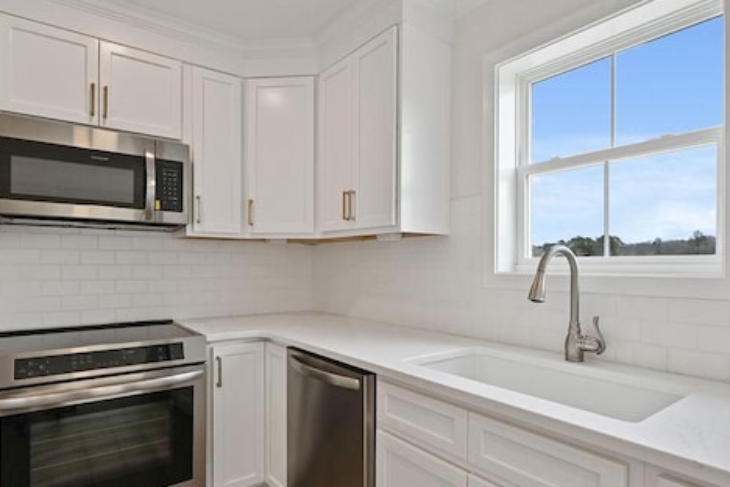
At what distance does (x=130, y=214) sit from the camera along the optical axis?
7.41 ft

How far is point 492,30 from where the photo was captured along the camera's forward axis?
2.06 meters

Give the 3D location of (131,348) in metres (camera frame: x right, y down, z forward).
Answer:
(-0.96, 0.44, 1.98)

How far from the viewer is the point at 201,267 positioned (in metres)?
2.85

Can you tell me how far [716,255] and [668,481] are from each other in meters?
0.89

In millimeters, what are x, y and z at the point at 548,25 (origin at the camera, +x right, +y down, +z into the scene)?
(718, -847, 1818)

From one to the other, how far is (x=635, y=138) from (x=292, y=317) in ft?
6.78

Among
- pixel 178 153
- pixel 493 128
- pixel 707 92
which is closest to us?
pixel 707 92

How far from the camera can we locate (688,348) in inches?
54.9

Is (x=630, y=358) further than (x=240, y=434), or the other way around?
(x=240, y=434)

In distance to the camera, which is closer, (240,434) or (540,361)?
(540,361)

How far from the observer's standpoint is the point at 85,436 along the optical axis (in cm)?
187

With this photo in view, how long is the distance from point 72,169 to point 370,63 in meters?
1.42

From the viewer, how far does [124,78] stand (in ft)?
7.65

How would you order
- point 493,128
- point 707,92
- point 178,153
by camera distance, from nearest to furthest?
point 707,92 < point 493,128 < point 178,153

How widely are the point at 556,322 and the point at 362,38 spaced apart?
1.58m

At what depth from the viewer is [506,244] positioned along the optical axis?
204 centimetres

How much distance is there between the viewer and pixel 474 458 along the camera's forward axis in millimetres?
1266

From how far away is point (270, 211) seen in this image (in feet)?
8.76

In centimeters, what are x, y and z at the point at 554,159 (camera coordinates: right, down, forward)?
(80, -35, 194)

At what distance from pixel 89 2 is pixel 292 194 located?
4.12 feet

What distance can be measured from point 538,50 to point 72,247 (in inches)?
94.6
